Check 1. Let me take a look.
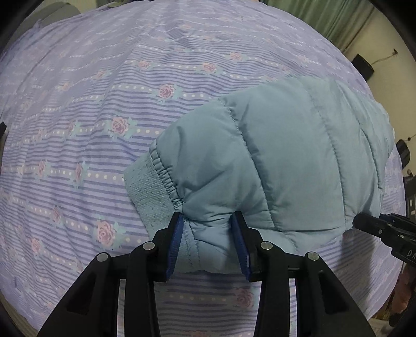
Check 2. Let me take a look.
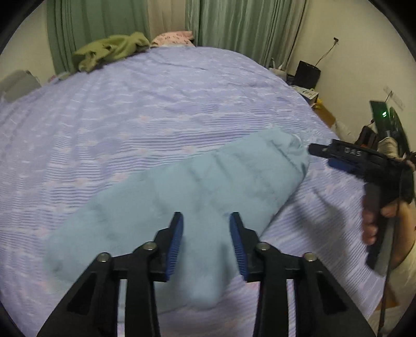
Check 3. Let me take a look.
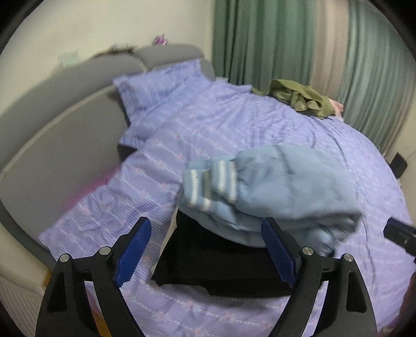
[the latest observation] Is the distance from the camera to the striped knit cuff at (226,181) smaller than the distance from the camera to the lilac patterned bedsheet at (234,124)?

yes

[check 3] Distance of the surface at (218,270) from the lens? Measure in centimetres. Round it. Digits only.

20

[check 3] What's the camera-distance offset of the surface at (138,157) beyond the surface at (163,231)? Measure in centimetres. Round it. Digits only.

8

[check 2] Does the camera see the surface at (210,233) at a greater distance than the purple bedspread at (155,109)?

no

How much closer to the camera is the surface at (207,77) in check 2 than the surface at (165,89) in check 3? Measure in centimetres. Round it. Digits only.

18

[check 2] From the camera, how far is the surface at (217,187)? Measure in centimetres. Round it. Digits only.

20

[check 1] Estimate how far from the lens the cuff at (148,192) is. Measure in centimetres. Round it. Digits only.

12

